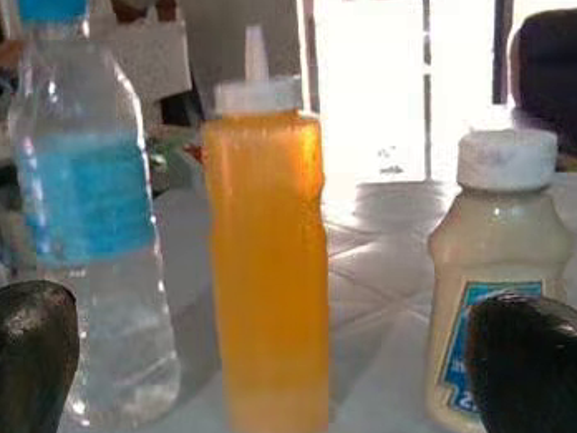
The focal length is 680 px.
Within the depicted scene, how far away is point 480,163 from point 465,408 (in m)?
0.110

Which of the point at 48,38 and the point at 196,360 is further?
the point at 196,360

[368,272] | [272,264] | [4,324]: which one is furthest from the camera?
[368,272]

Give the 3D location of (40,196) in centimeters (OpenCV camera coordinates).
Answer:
(-11.0, -0.9, 29.1)

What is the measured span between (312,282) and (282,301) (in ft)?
0.052

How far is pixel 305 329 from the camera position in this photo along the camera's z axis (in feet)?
0.992

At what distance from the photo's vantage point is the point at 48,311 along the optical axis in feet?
0.287

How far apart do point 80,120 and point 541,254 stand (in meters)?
0.204

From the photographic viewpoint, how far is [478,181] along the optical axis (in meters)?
0.279

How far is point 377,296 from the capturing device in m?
0.482

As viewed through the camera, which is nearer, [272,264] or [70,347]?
[70,347]

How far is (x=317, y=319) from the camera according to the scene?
1.002 ft

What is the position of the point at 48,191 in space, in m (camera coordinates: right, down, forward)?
(-0.106, -0.011, 0.290)

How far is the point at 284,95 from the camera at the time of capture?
285 millimetres

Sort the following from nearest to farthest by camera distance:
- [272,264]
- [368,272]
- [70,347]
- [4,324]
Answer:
[4,324] → [70,347] → [272,264] → [368,272]

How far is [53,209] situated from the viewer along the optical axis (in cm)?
29.2

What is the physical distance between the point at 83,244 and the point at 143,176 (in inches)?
1.75

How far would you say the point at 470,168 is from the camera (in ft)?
0.921

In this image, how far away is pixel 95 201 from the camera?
0.978 feet

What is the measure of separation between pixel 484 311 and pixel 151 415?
0.905ft

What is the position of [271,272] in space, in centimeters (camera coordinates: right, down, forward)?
(-0.8, 2.5, 29.0)

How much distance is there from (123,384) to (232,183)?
12.3 centimetres

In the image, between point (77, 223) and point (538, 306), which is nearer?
point (538, 306)
